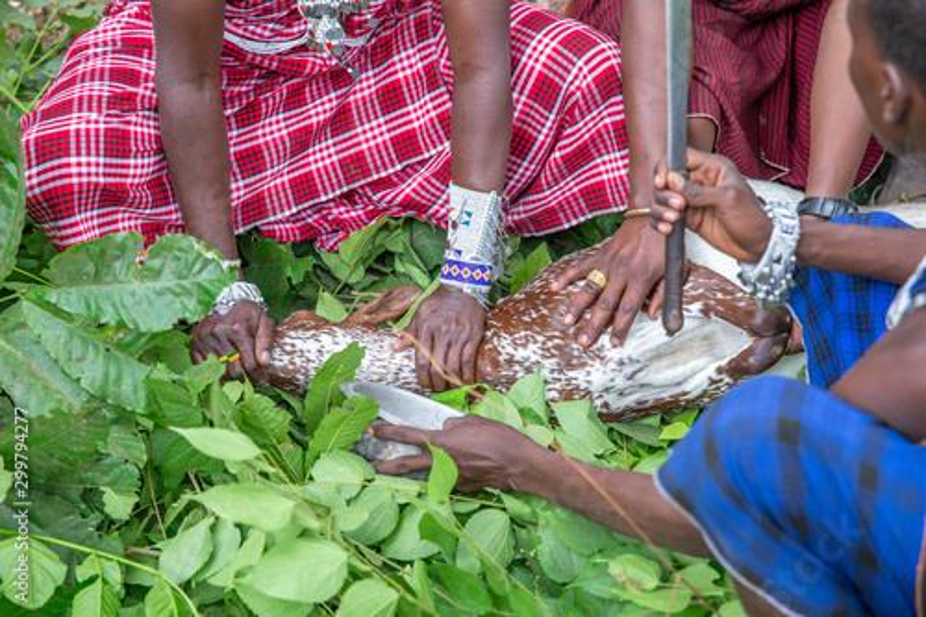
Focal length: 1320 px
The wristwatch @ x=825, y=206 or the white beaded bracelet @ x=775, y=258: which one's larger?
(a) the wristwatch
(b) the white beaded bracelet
b

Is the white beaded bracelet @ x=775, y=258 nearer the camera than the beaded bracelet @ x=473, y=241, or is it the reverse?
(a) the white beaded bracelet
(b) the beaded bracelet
a

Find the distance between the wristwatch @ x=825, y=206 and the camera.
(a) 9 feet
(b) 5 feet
b

